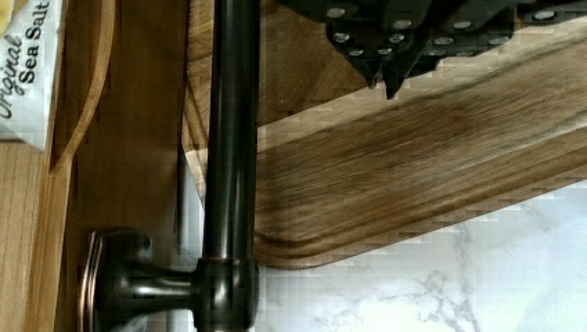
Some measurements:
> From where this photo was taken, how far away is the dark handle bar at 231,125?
18.5 centimetres or so.
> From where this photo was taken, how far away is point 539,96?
23.8 centimetres or so.
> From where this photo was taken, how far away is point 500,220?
24.2 centimetres or so.
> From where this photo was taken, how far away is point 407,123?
24.6 centimetres or so.
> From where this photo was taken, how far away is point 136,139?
21.0 centimetres or so.
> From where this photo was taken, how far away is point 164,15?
24.0 centimetres or so.
